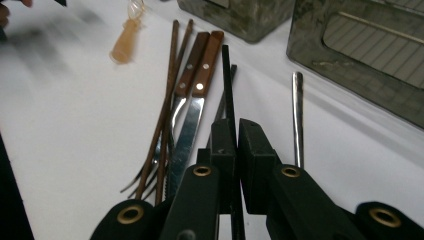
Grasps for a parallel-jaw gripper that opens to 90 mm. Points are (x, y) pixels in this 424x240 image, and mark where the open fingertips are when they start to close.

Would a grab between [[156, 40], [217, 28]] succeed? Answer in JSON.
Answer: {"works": false, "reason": "off_balance"}

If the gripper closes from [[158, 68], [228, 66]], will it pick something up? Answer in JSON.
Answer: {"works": true}

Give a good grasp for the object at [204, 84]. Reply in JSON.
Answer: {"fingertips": [[155, 88], [230, 72]]}

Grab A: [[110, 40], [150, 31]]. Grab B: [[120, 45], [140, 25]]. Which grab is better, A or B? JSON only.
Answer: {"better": "A", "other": "too_narrow"}

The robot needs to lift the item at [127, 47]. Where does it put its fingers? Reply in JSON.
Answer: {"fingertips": [[109, 45], [148, 36]]}

